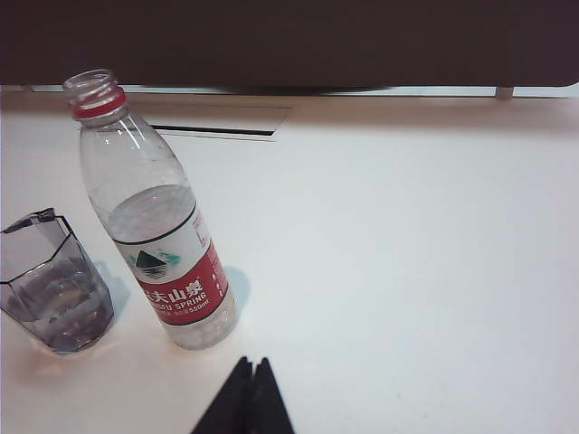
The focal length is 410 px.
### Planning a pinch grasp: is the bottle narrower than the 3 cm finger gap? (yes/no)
No.

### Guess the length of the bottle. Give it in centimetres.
22.5 cm.

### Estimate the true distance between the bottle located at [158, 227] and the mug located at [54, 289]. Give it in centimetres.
12.6 cm.

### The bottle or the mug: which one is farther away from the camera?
The mug.

